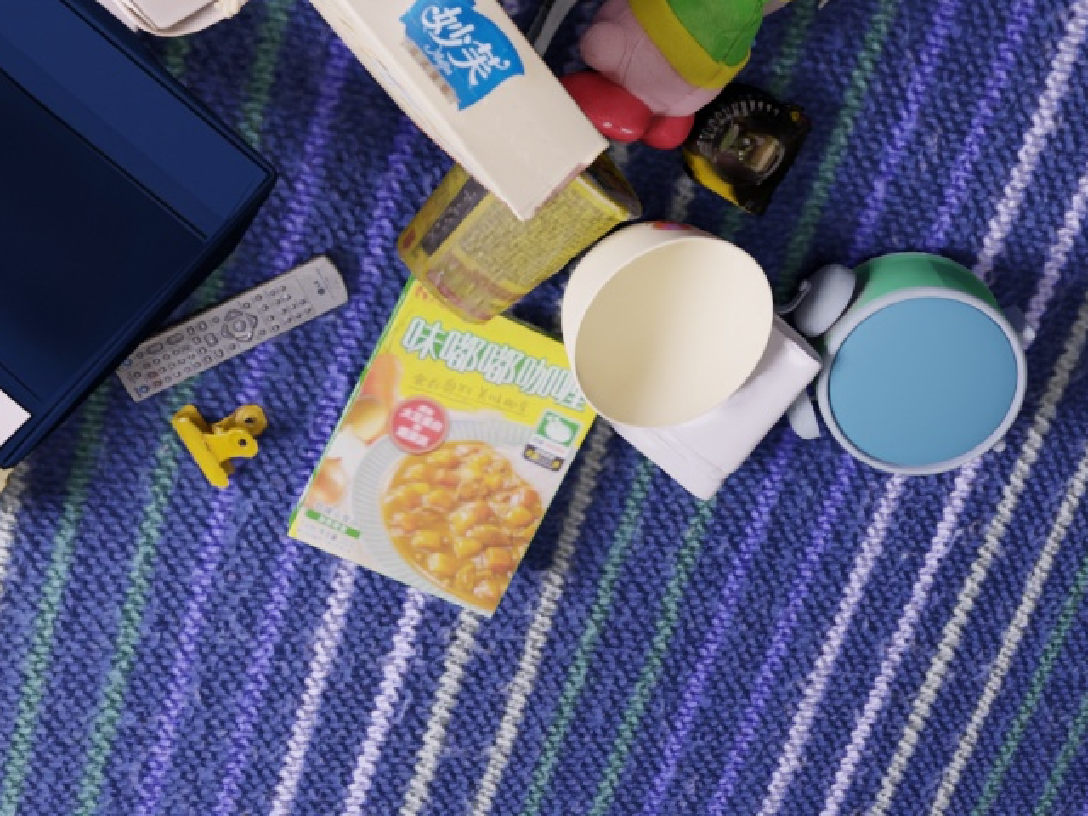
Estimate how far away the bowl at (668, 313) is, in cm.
86.7
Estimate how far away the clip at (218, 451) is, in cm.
88.9
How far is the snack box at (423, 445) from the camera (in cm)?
90.0
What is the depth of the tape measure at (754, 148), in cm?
88.0
